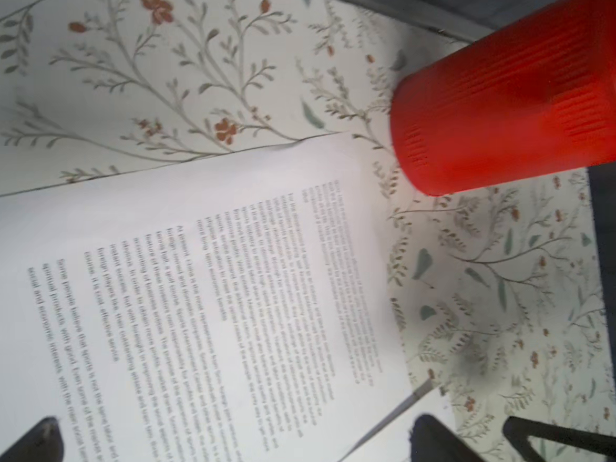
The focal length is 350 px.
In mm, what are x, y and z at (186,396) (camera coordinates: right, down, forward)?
(-68, 87, 188)

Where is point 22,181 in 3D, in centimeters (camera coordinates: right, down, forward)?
(-13.5, -2.2, 14.4)

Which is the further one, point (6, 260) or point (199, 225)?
point (199, 225)

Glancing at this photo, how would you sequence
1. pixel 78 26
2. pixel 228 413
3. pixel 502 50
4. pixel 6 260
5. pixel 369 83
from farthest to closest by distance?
1. pixel 369 83
2. pixel 502 50
3. pixel 228 413
4. pixel 78 26
5. pixel 6 260

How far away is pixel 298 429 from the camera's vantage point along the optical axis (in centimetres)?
23.5

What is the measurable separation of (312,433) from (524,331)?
0.970 ft

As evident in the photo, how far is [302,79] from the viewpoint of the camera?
0.26 meters

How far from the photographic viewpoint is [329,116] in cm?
27.7

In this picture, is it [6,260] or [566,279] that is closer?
[6,260]

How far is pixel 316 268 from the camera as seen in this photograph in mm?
257

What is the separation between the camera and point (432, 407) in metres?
0.32

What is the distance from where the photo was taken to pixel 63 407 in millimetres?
148

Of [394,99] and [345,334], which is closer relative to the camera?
[345,334]

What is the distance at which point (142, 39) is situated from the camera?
188mm

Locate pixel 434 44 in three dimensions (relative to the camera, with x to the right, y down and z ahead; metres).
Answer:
(0.117, -0.168, 0.375)

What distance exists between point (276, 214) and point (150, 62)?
0.12 metres

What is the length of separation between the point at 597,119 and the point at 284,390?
23.2 cm

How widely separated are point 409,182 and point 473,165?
5.2 centimetres

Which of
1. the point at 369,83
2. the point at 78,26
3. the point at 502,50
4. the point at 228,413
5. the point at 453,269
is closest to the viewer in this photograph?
the point at 78,26

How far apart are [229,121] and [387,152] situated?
5.86 inches

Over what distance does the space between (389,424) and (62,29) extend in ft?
1.06

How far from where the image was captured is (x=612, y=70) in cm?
22.0

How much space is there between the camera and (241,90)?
0.748ft
